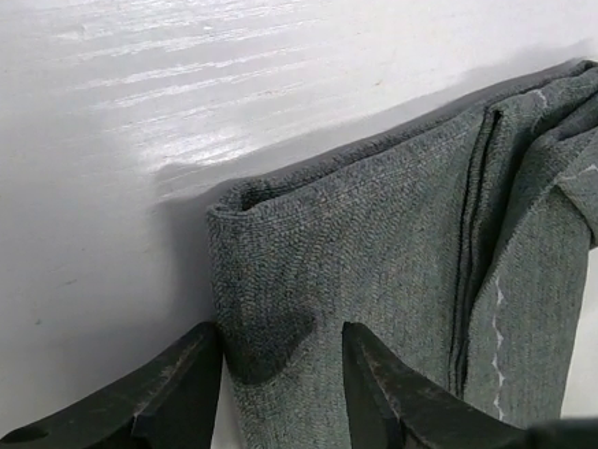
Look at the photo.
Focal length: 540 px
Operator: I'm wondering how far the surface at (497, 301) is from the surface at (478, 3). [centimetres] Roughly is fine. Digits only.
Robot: 11
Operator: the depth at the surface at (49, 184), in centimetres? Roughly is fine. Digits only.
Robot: 11
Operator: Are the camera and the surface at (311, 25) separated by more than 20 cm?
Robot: no
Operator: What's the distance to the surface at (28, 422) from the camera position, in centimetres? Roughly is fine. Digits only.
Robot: 13
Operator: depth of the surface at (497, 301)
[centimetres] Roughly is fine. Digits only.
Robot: 21
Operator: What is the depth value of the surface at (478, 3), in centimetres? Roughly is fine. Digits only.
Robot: 17
